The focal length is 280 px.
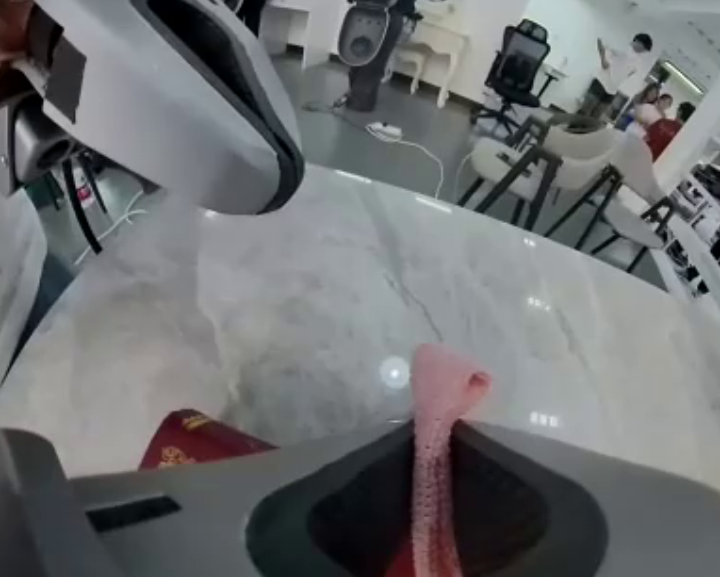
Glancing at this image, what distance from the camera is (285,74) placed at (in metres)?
2.494

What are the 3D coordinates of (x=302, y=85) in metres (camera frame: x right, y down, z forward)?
(-0.615, -1.833, 2.345)

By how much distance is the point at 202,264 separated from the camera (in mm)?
199

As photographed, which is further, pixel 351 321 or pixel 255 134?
pixel 351 321

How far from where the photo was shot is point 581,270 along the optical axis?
0.247m

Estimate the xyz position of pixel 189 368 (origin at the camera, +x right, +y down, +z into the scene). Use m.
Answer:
(-0.099, 0.045, 0.158)

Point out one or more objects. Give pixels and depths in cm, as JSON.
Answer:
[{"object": "cloth", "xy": [438, 461], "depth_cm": 8.6}, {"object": "book", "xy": [196, 440], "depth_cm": 9.9}]

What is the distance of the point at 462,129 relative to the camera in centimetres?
230.9

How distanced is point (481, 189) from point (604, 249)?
1099mm

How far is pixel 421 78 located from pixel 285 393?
3412 millimetres

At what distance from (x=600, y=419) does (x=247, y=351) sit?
0.249 meters

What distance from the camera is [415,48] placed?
235.2 cm

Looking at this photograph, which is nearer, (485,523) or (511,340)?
(485,523)

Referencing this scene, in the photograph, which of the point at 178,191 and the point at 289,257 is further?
the point at 289,257

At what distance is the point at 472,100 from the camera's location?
2.580 m

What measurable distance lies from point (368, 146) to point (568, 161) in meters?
1.361

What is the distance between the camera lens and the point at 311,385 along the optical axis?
0.161 metres

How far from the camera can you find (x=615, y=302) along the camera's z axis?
22.6 centimetres
